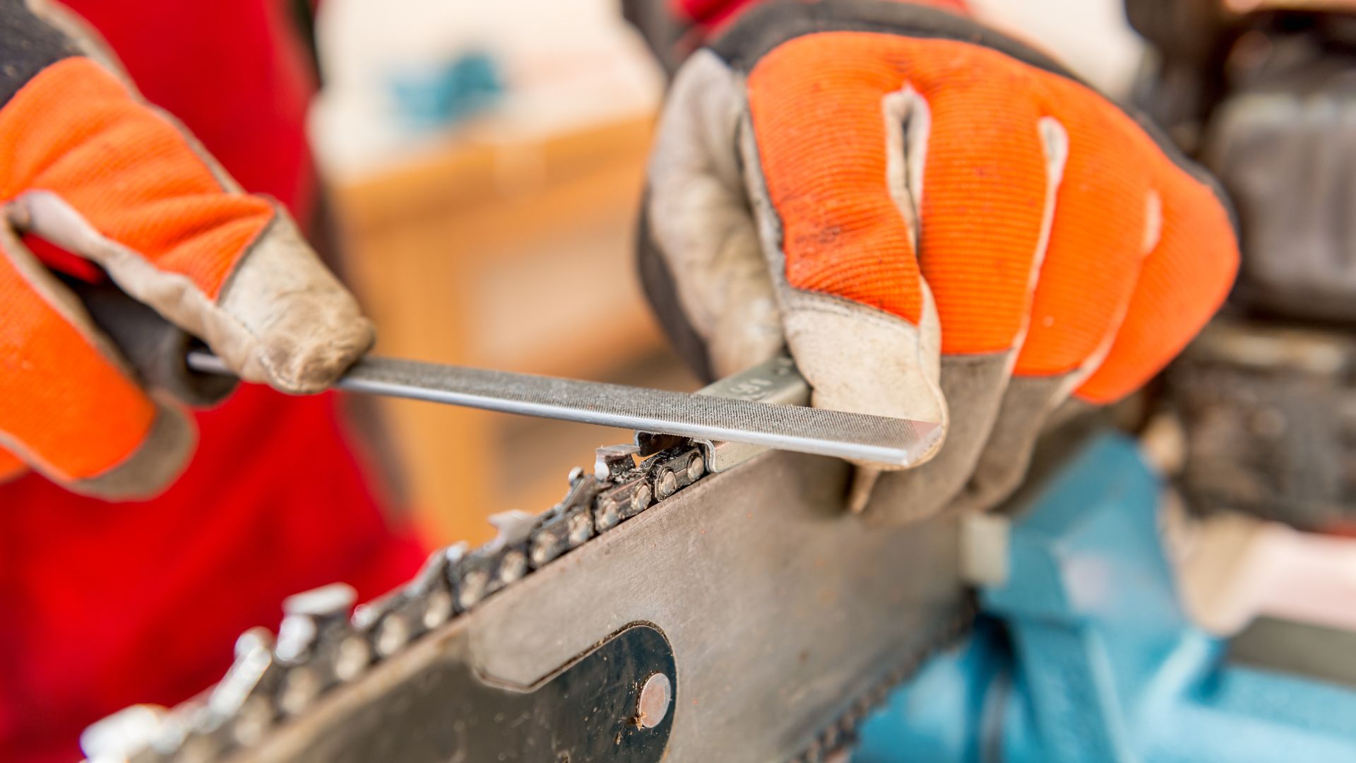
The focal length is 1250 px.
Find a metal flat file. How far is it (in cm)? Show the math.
Pixel: (639, 406)
Edges: (188, 357), (932, 444)
Apparent span = √((932 − 188)² + (444 − 357)²) = 749 px
True span ≈ 14.8 cm
Depth = focal length × true span / apparent span = 1250 × 14.8 / 749 = 24.7 cm
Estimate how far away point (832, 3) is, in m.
0.312
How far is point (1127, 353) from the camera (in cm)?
31.8
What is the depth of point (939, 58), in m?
0.298
